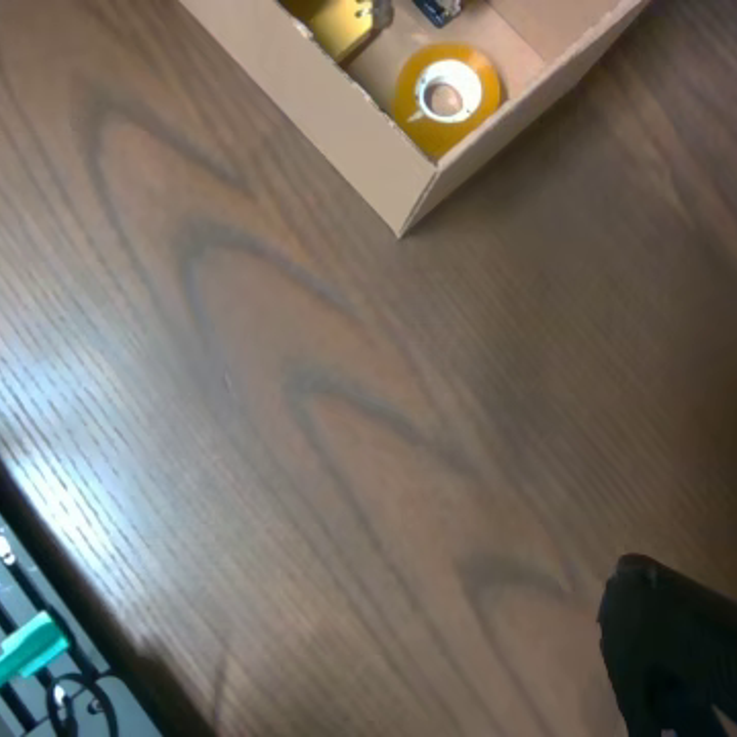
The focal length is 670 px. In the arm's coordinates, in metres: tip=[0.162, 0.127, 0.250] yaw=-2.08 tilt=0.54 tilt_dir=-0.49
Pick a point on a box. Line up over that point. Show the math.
Box: pixel (541, 37)
Where the gripper would land: (281, 484)
Offset right in the image ≈ 0.144 m
Offset up in the image ≈ 0.250 m
Image right, in the arm's axes = (cos(yaw), sin(yaw)) = (cos(-2.08), sin(-2.08)) = (-0.487, -0.873)
Image up, in the arm's axes = (-sin(yaw), cos(yaw)) = (0.873, -0.487)
Move = offset right × image right + offset up × image up = 0.144 × (-0.487, -0.873) + 0.250 × (0.873, -0.487) = (0.148, -0.247) m
Goal = tip + move = (0.162, 0.127) + (0.148, -0.247) = (0.310, -0.120) m
Distance to move = √(0.148² + (-0.247)²) = 0.288 m
Lined up before the move (within 0.02 m)? 0.288 ≥ 0.02, so no
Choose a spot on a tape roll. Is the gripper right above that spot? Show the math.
Tape roll: pixel (451, 89)
Where the gripper would land: (281, 484)
Offset right in the image ≈ 0.090 m
Offset up in the image ≈ 0.214 m
Image right, in the arm's axes = (cos(yaw), sin(yaw)) = (cos(-2.08), sin(-2.08)) = (-0.487, -0.873)
Image up, in the arm's axes = (-sin(yaw), cos(yaw)) = (0.873, -0.487)
Move = offset right × image right + offset up × image up = 0.090 × (-0.487, -0.873) + 0.214 × (0.873, -0.487) = (0.143, -0.183) m
Goal = tip + move = (0.162, 0.127) + (0.143, -0.183) = (0.305, -0.056) m
Distance to move = √(0.143² + (-0.183)²) = 0.232 m
Lined up (within 0.02 m)? 0.232 ≥ 0.02, so no
